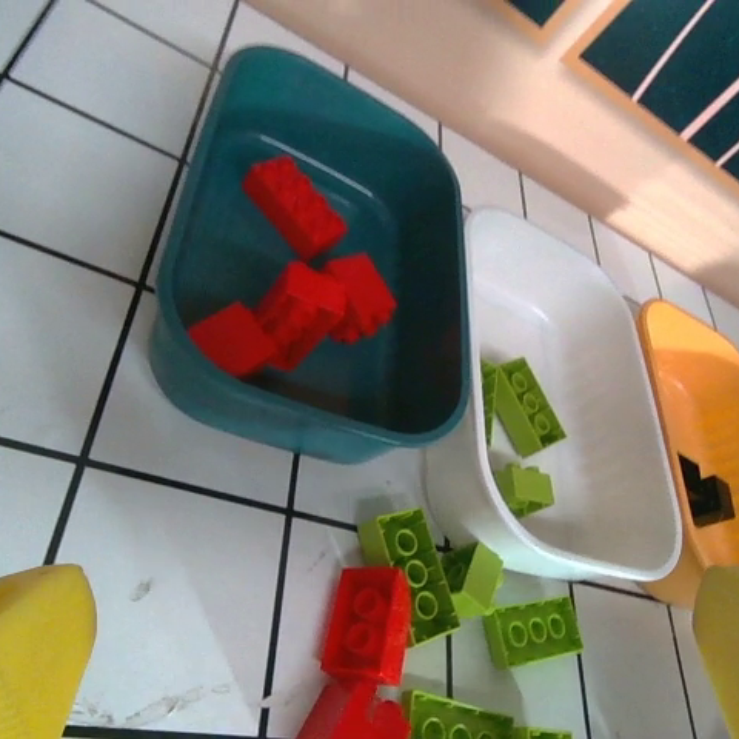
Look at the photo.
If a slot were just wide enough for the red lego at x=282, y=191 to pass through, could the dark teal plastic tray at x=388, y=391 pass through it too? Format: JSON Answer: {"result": "no"}
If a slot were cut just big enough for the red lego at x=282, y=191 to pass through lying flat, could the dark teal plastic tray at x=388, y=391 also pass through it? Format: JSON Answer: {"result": "no"}
